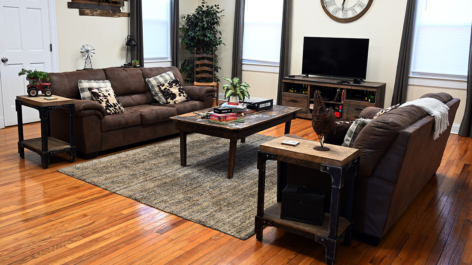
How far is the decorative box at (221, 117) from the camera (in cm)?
395.1
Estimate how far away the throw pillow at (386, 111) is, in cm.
318.6
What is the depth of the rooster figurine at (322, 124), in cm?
241.6
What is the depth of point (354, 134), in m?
2.746
